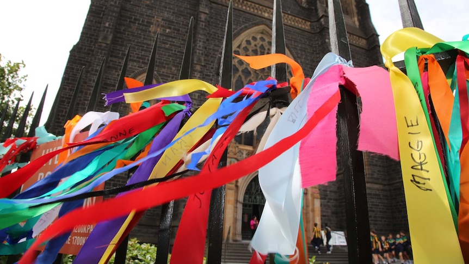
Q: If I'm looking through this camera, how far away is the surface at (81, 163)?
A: The camera is 0.930 m from the surface at (81, 163).
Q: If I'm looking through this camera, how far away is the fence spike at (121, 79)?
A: The camera is 1.129 m from the fence spike at (121, 79).
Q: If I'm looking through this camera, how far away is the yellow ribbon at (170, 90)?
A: The camera is 0.828 m from the yellow ribbon at (170, 90).
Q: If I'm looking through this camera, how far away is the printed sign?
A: The camera is 1.015 m from the printed sign.
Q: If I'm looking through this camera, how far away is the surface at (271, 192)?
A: The camera is 0.535 m from the surface at (271, 192).
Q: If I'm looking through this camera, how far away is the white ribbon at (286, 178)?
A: The camera is 0.557 m from the white ribbon at (286, 178).
